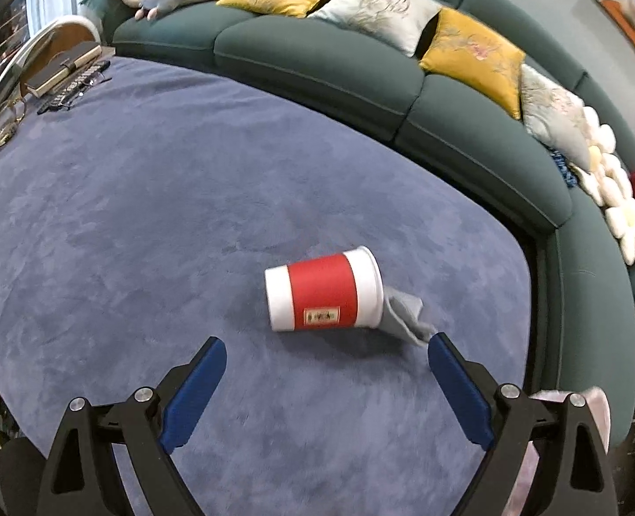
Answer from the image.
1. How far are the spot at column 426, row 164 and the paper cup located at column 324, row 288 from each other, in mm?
831 mm
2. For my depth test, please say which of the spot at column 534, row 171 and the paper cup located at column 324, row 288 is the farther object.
The spot at column 534, row 171
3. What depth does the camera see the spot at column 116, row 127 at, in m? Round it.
0.30 m
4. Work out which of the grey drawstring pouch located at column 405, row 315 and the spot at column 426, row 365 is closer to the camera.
The grey drawstring pouch located at column 405, row 315
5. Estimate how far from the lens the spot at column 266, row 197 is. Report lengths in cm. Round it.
30 cm
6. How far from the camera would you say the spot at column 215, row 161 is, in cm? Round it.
31 cm
